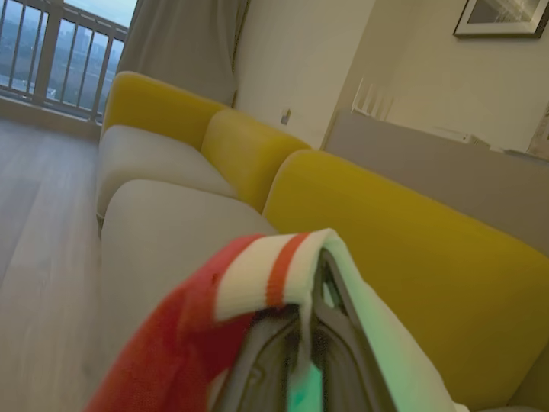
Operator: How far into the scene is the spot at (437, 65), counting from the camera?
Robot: 1.77 metres.
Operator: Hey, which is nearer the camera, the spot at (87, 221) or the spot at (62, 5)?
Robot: The spot at (87, 221).
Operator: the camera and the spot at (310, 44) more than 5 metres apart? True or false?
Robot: False.
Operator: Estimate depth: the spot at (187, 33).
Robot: 3.16 metres.
